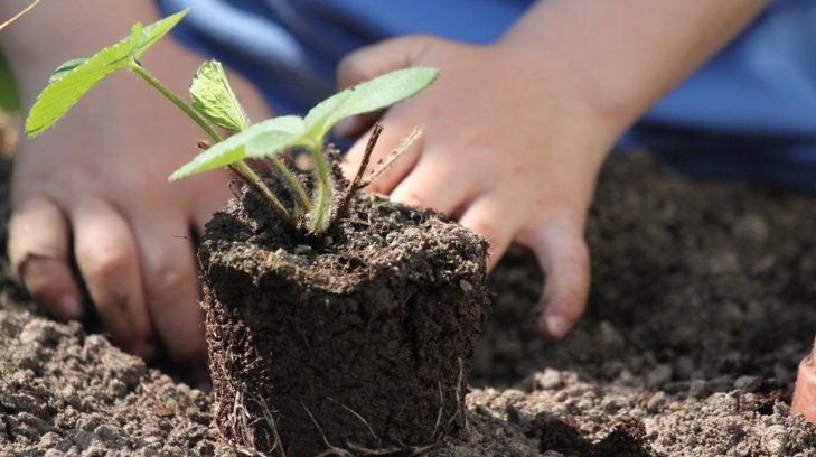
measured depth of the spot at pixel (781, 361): 33.0 cm.
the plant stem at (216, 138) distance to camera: 26.4 cm.
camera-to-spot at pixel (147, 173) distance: 36.9 cm.
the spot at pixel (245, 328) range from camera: 26.5 cm.
